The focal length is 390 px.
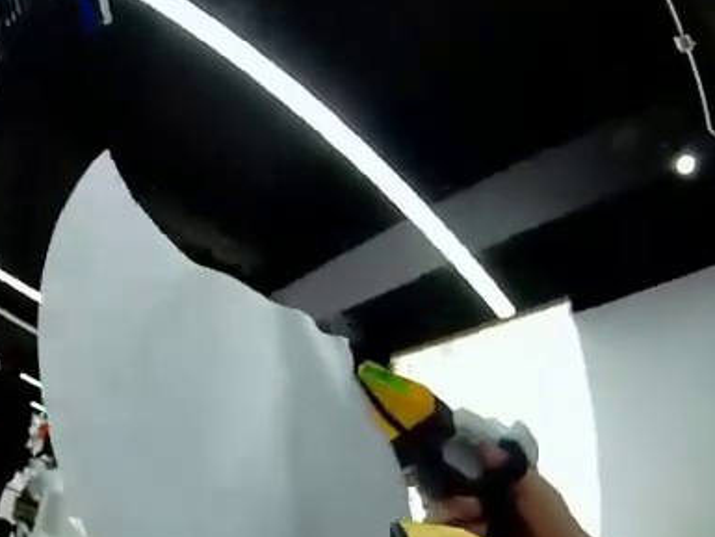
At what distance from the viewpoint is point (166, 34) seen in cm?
164.3

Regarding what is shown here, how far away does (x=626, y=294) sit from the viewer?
273.7 centimetres

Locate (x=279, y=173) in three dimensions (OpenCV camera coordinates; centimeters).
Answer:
(-47.8, -60.7, 239.0)

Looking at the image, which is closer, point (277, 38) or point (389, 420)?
point (389, 420)

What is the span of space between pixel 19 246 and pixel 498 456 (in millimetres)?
4349

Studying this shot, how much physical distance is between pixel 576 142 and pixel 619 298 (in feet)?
5.286

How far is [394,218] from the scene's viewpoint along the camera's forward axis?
2.574 metres

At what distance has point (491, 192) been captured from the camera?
2219mm

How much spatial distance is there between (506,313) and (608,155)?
133.8 cm

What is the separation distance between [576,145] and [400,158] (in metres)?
1.028

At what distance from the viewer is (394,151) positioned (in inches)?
86.50

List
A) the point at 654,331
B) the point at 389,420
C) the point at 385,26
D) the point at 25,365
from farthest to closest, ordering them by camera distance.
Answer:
the point at 25,365 > the point at 654,331 > the point at 385,26 > the point at 389,420

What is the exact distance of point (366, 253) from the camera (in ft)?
8.953

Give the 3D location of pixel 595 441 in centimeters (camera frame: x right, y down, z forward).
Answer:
(156.2, 102.5, 200.4)

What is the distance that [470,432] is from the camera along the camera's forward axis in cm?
22.5

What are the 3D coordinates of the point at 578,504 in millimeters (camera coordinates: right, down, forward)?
(1402, 1359, 1797)

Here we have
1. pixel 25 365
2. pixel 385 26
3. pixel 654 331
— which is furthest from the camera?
pixel 25 365

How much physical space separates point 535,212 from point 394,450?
2.386m

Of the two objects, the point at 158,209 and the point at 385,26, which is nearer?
the point at 385,26

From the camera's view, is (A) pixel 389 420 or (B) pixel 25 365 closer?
(A) pixel 389 420

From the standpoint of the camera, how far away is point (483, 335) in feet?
10.142

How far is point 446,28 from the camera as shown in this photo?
5.391 feet

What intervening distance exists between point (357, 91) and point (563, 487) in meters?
2.611
